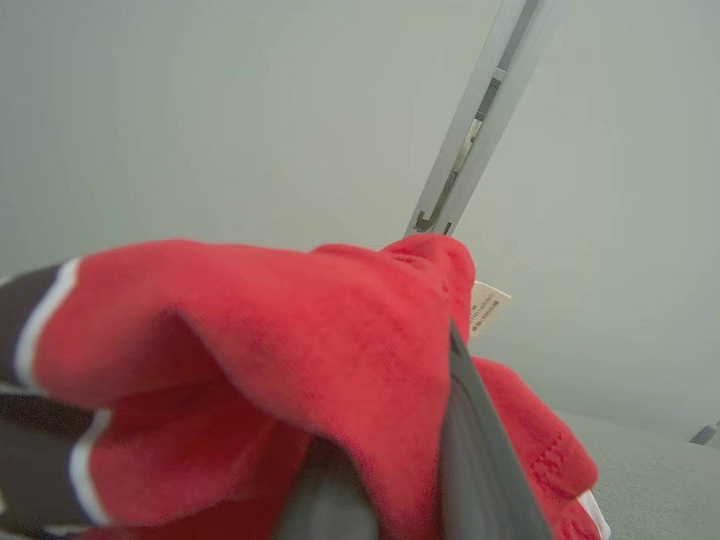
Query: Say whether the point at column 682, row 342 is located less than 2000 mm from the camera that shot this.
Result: Yes.
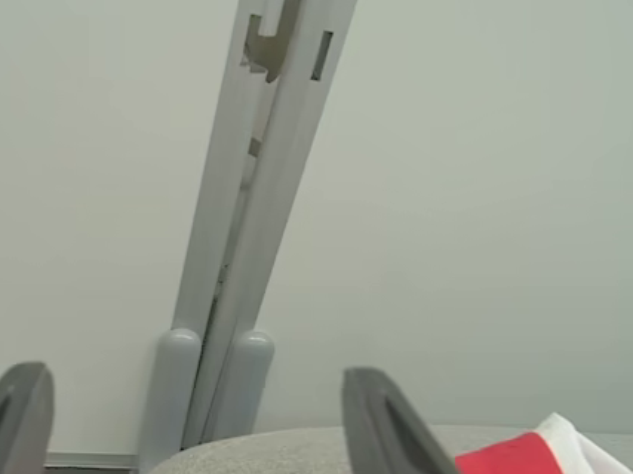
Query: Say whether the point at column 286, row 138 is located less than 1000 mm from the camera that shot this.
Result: Yes.
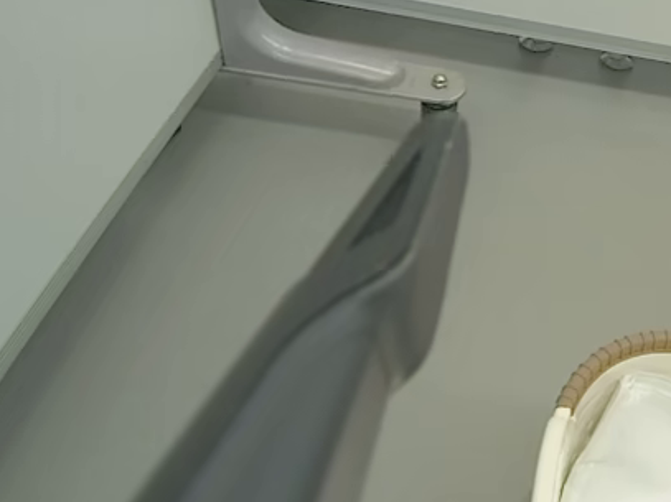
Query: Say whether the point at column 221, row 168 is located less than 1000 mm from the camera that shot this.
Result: Yes.
